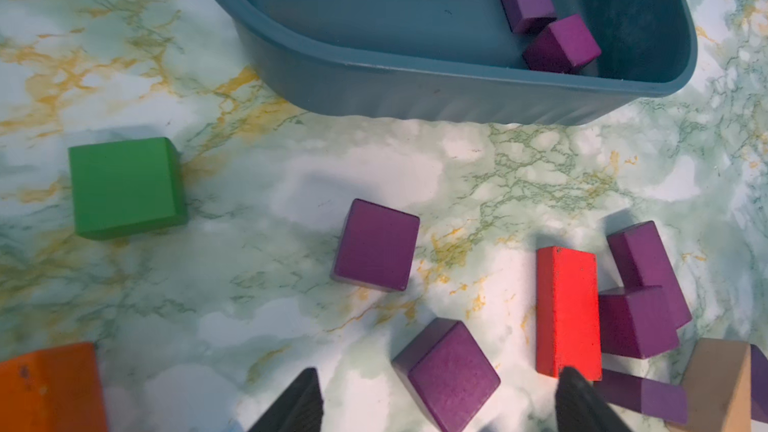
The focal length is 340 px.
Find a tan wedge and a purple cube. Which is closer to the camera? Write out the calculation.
Tan wedge: pixel (721, 413), depth: about 18.0 cm
Purple cube: pixel (449, 382), depth: about 13.4 cm
Depths: 13.4 < 18.0
Closer to the camera: purple cube
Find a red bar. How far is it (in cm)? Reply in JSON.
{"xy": [567, 311], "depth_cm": 17.8}
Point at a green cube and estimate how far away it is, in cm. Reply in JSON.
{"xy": [125, 186], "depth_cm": 12.4}
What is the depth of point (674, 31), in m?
0.199
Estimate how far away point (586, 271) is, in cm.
18.9
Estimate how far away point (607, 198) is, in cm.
22.8
